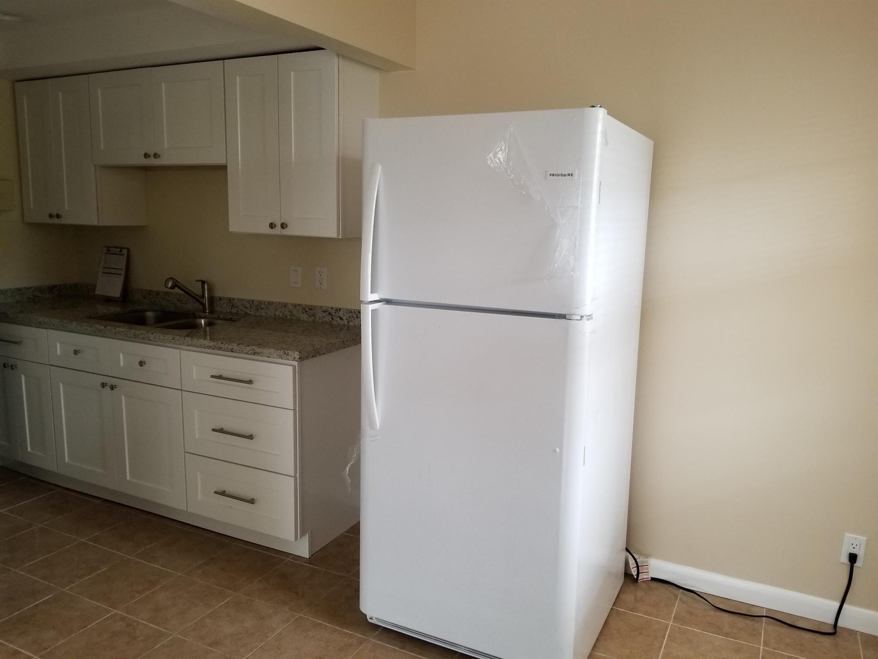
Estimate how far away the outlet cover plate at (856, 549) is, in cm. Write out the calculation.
Opposite edges: (850, 533), (845, 563)
True size ≈ 10.7 cm
Apparent size = √((850 - 845)² + (563 - 533)²) = 30 px
Focal length ≈ 660 px
Distance from the camera = focal length · true size / apparent size = 660 · 10.7 / 30 = 235.4 cm
